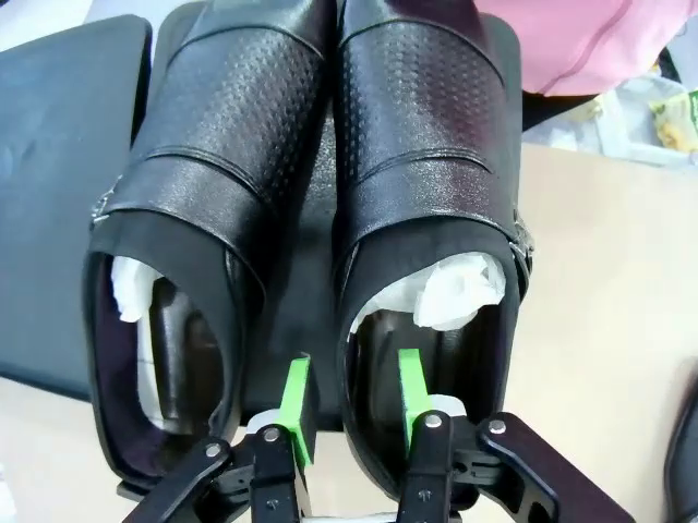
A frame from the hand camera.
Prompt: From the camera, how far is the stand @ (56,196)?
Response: Roughly 7.8 inches.

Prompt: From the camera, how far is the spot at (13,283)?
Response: Roughly 8.2 inches.

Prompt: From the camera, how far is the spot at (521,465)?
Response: Roughly 3.2 inches.

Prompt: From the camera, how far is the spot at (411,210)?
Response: Roughly 4.6 inches.

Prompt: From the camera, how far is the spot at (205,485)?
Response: Roughly 3.4 inches.

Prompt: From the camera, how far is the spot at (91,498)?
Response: Roughly 10.7 inches.

